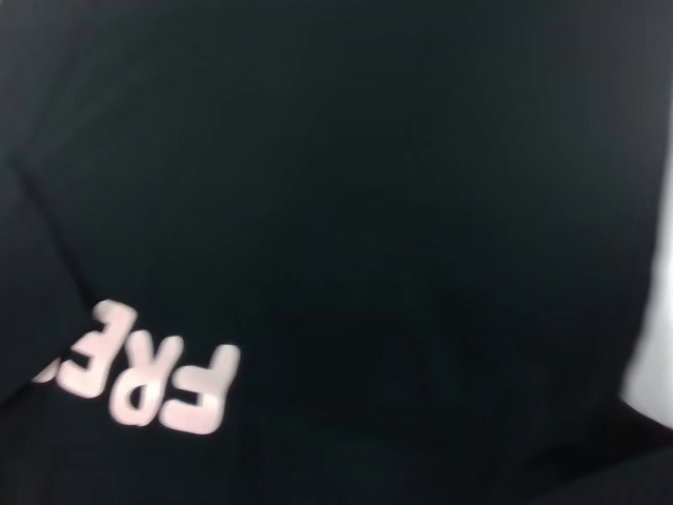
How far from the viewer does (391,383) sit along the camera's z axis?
0.291m

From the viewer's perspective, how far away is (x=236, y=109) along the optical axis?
15.82 inches

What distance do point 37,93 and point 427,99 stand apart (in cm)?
31.2

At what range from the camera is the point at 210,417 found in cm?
31.9

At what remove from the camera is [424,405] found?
0.281 metres

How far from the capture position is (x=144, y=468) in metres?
0.321

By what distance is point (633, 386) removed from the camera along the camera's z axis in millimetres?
254

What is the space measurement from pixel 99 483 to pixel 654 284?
28.1 cm

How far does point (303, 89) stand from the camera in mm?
386

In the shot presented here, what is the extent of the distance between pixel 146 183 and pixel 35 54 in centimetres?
19.5

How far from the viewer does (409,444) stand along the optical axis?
27.7 cm

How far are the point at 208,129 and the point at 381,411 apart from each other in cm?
21.5

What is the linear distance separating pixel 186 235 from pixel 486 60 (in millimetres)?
195

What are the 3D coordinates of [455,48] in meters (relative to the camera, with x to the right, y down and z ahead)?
(0.062, -0.113, 0.354)

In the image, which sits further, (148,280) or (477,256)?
(148,280)

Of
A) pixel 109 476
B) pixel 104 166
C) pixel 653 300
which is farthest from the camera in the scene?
pixel 104 166

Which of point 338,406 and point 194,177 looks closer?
point 338,406

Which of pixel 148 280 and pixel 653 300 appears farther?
pixel 148 280

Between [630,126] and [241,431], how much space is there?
23.3cm

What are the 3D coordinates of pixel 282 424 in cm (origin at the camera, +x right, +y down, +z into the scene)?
(-2.9, 8.1, 30.3)

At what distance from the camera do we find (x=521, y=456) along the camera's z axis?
0.847ft

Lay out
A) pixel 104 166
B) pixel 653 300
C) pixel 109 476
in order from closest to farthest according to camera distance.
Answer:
pixel 653 300 < pixel 109 476 < pixel 104 166

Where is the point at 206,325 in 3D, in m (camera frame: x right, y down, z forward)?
(-0.074, 0.039, 0.344)
